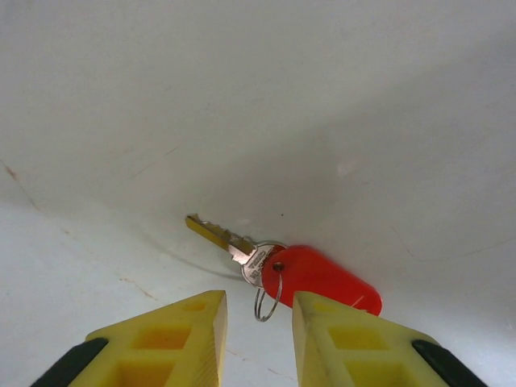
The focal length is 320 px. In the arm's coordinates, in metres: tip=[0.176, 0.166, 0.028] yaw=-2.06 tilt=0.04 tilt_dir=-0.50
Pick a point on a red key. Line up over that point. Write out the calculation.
Red key: pixel (284, 265)
Spot straight below the gripper: (260, 278)
Error right in the picture ≈ 0.007 m
Error up in the picture ≈ 0.005 m
Picture right, in the arm's axes = (cos(yaw), sin(yaw)) = (cos(-2.06), sin(-2.06)) = (-0.470, -0.883)
Picture up, in the arm's axes = (-sin(yaw), cos(yaw)) = (0.883, -0.470)
Move = error right * picture right + error up * picture up = 0.007 * (-0.470, -0.883) + 0.005 * (0.883, -0.470) = (0.001, -0.009) m
Goal = tip + move = (0.176, 0.166) + (0.001, -0.009) = (0.177, 0.157) m
Length of the move = sqrt(0.001^2 + (-0.009)^2) = 0.009 m
Lined up before moving (within 0.02 m)? 0.009 < 0.02, so yes
